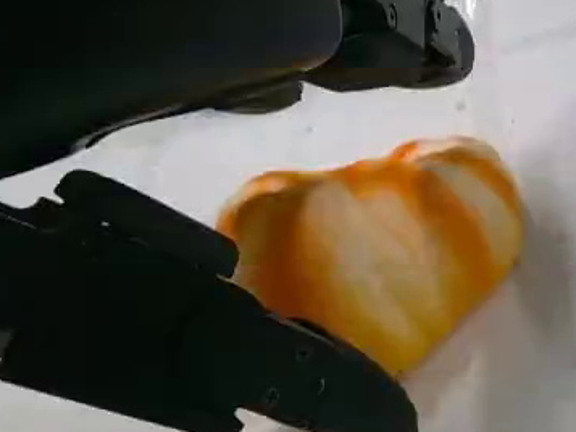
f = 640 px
Q1. How do the spot at (x=378, y=331) and the spot at (x=220, y=427) compare, which is closer to the camera?
A1. The spot at (x=220, y=427).

Q2. Distance of the bread at (x=386, y=247) from the lens in cm? A rough figure will do. Write numbers in words.
A2. Seventeen centimetres.

Q3. How distant is the bread at (x=386, y=247) from the spot at (x=531, y=141) in cm? A rough figure will do. Write numbers in words.
A3. Eleven centimetres.

Q4. i need the depth for the spot at (x=154, y=137)
Answer in cm. A rough figure will do. Write numbers in words.
A4. Thirty-eight centimetres.

Q5. So which is further, the spot at (x=133, y=158) or the spot at (x=276, y=184)?
A5. The spot at (x=133, y=158).

Q6. The spot at (x=257, y=144) from the spot at (x=378, y=331), distance in cm? A rough figure will do. Write numbers in words.
A6. Eighteen centimetres.

Q7. Which object, the spot at (x=531, y=141) or the spot at (x=257, y=144), has more distance to the camera?
A7. The spot at (x=257, y=144).

